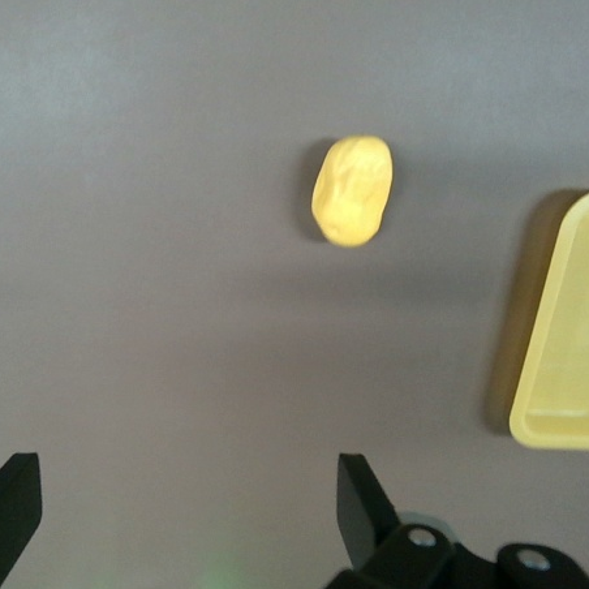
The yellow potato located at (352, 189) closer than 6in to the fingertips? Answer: no
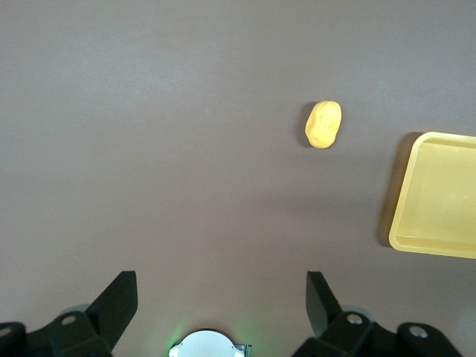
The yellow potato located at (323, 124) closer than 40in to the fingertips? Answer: yes
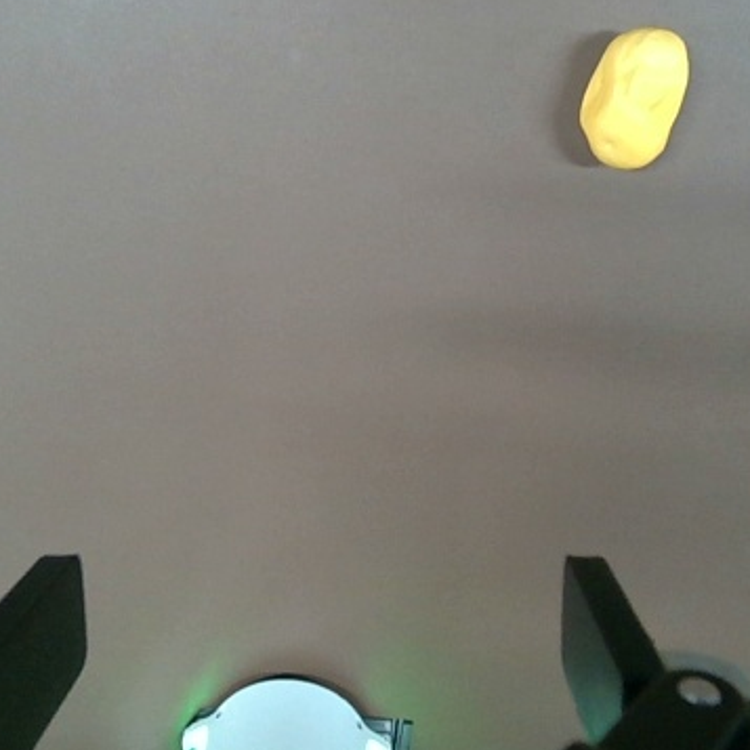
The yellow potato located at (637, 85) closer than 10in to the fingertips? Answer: no
